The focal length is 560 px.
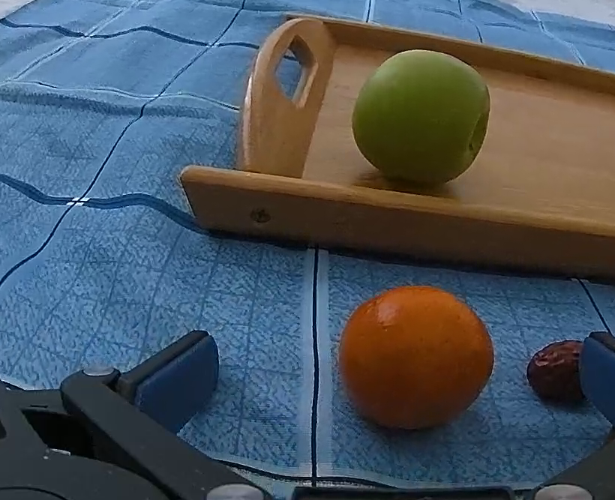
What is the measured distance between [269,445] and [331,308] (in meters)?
0.059

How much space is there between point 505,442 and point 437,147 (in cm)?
12.3

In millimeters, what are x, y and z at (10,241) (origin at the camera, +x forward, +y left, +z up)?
(192, 114, 1)

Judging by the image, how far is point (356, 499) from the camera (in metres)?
0.064

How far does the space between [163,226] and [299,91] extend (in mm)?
130

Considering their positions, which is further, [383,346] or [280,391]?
[280,391]

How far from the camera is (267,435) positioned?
5.63 inches

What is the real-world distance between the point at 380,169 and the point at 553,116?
6.77 inches

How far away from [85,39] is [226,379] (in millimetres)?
325

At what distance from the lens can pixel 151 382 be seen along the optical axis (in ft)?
0.356

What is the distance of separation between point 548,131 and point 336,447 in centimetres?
25.3

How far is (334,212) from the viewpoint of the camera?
0.205 m

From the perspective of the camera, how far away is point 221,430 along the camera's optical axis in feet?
0.468

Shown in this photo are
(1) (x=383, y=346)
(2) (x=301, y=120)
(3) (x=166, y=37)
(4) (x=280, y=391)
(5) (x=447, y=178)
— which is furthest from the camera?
(3) (x=166, y=37)

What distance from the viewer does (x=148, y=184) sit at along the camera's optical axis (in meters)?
0.231

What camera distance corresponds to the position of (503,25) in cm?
54.5

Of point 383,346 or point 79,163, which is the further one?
point 79,163

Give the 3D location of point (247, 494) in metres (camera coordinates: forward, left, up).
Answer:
(0.066, 0.009, -0.031)

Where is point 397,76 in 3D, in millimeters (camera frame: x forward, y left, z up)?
(217, -36, 70)

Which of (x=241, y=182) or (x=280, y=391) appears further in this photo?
(x=241, y=182)

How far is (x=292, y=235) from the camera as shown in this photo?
212mm

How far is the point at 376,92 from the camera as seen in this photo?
0.719ft

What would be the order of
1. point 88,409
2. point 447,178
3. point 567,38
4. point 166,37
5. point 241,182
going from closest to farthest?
point 88,409 < point 241,182 < point 447,178 < point 166,37 < point 567,38
